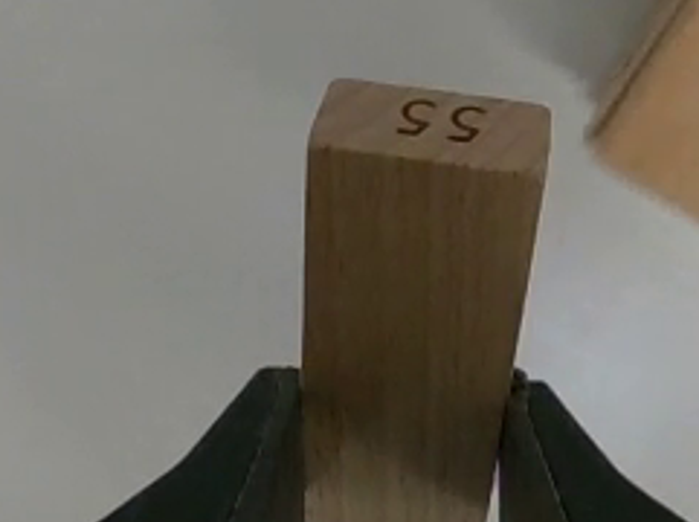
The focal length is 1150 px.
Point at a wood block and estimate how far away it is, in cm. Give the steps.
Position in the image: (427, 181)
Endpoints: (305, 332), (512, 362)
Span in pixels = √((512 - 305)² + (362 - 332)²) = 209 px
True span ≈ 2.3 cm
Depth = focal length × true span / span in pixels = 1150 × 2.3 / 209 = 12.7 cm
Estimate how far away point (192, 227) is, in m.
0.333
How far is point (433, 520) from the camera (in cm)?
14.2
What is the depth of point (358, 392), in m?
0.133
